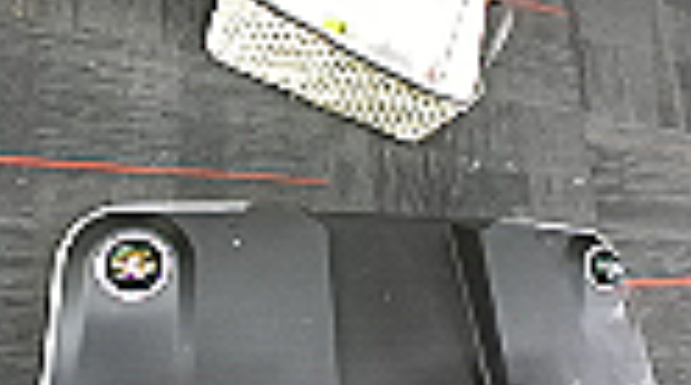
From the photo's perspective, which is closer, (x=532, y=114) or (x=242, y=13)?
(x=242, y=13)

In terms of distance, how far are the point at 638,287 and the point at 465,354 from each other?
0.717 meters

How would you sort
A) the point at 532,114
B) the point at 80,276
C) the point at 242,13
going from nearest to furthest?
the point at 80,276 < the point at 242,13 < the point at 532,114

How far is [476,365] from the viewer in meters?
0.548

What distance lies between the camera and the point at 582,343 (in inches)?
22.88

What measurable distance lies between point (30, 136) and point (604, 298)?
30.05 inches

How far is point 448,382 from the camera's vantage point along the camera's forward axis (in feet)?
1.736

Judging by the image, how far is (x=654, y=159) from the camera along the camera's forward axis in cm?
119.4

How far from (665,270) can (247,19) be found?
41.52 inches

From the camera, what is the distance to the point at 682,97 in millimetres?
1305

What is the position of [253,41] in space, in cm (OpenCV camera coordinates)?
(-12.9, -21.3, 72.1)

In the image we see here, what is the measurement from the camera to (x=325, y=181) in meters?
0.818

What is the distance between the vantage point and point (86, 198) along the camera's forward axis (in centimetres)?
66.9

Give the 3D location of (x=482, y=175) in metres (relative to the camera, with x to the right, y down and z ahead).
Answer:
(0.265, -0.032, 0.958)

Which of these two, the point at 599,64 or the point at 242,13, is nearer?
the point at 242,13

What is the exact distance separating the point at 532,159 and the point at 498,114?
117 mm

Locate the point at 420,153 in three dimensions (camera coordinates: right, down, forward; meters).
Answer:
(0.138, -0.071, 0.910)

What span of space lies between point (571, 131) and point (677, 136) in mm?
389

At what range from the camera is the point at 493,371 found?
54.2 centimetres

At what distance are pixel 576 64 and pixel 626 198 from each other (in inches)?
13.06

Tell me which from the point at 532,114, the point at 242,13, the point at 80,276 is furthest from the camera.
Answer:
the point at 532,114

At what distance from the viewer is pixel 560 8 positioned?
3.861 feet

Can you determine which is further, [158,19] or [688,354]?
[688,354]
